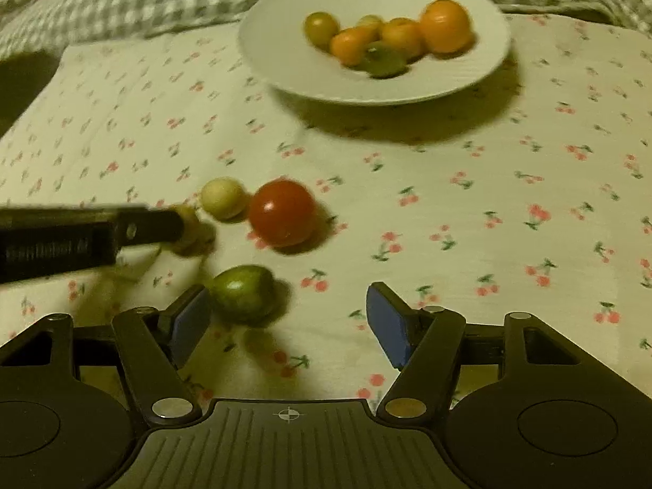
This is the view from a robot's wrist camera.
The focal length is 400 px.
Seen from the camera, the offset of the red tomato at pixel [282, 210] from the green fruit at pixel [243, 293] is 17 millimetres right, 36 millimetres up and 23 millimetres forward.
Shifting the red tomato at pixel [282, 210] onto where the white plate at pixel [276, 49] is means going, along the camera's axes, 7 millimetres left, 120 millimetres up and 96 millimetres forward.
